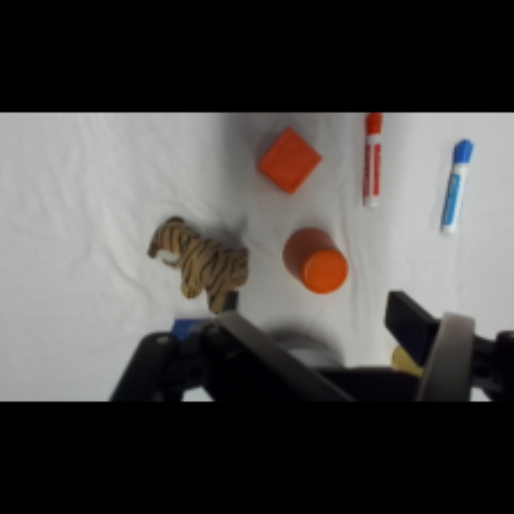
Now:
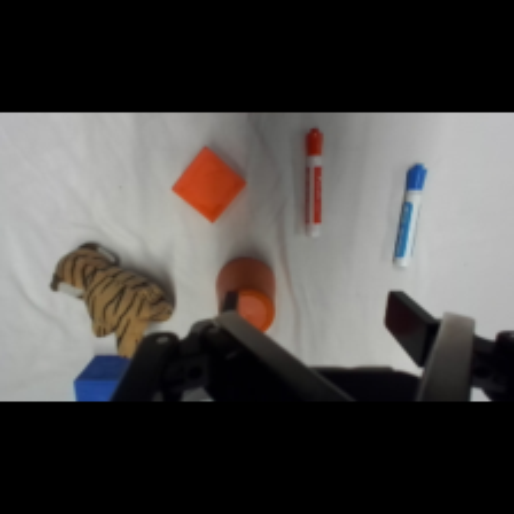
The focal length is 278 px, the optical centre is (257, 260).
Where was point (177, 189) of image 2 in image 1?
[262, 165]
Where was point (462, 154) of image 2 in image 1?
[505, 129]
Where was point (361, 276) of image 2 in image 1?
[411, 243]
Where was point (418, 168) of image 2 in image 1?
[465, 143]
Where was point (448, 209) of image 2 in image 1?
[491, 180]
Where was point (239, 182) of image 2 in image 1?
[316, 157]
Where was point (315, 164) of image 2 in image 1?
[375, 141]
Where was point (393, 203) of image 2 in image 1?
[442, 175]
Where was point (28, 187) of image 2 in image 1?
[124, 168]
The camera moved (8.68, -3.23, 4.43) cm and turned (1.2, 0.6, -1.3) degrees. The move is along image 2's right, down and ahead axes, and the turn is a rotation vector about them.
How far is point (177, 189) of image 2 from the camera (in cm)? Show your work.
In image 1: (262, 165)
Lens distortion: small
Corrected for the turn = (262, 165) rotated by (-1.2, -0.6, 1.3) degrees = (261, 172)
Parallax in x = 261 - 177 = 84 px
Pixels from centre = 261 - 257 = 4 px
Depth = (focal length * move right - pixels from centre * move ahead) / parallax = (278 * 8.68 - 4 * 4.43) / 84 = (2413.04 - 17.72) / 84 = 2395.32 / 84 = 28.5 cm
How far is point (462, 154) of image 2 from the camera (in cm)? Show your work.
In image 1: (505, 129)
Lens distortion: small
Corrected for the turn = (505, 129) rotated by (-1.2, -0.6, 1.3) degrees = (500, 143)
Parallax in x = 500 - 462 = 38 px
Pixels from centre = 500 - 257 = 243 px
Depth = (focal length * move right - pixels from centre * move ahead) / parallax = (278 * 8.68 - 243 * 4.43) / 38 = (2413.04 - 1076.49) / 38 = 1336.55 / 38 = 35.2 cm
